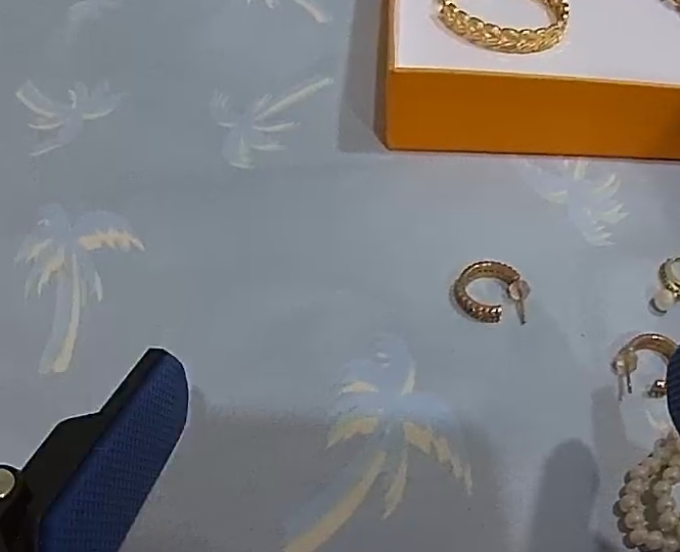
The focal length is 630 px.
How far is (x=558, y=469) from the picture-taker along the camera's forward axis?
13.3 cm

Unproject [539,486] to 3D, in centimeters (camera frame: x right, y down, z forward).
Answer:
(4.3, 4.9, 13.1)

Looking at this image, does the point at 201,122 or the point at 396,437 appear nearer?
the point at 396,437

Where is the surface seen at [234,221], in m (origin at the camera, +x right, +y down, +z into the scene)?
(-0.031, -0.015, 0.181)

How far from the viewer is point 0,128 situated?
0.699 feet

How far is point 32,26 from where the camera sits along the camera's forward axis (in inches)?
10.15

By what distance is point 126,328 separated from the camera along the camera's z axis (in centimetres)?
16.1

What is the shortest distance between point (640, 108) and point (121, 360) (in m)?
0.17

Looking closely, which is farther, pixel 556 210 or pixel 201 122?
pixel 201 122

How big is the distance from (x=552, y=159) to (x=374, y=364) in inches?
3.60

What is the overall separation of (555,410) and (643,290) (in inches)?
1.82

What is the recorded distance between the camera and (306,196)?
0.18m

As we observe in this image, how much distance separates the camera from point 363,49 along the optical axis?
0.763 ft

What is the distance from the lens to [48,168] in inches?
7.80

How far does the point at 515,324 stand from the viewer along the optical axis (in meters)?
0.16

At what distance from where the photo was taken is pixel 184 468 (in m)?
0.14

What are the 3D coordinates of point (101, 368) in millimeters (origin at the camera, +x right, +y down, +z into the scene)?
(-62, 25, 154)

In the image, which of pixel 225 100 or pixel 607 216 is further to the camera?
pixel 225 100

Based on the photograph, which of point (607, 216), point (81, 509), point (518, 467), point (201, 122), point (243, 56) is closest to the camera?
point (81, 509)

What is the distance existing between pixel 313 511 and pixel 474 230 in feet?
0.29

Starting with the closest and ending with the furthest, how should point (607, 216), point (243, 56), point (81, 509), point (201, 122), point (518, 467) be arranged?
point (81, 509)
point (518, 467)
point (607, 216)
point (201, 122)
point (243, 56)

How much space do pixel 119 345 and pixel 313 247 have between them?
6.0cm

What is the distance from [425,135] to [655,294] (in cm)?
8.5
